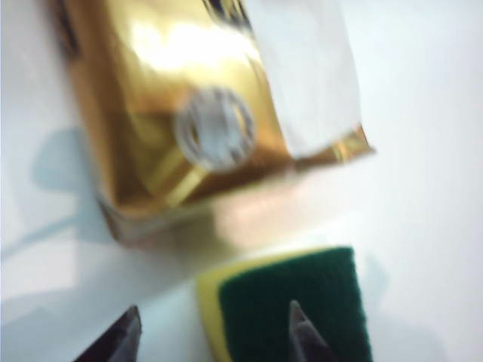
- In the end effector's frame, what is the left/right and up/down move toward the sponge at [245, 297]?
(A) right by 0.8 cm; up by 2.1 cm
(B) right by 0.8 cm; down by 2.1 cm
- B
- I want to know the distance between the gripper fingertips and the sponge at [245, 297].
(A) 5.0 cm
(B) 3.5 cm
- B
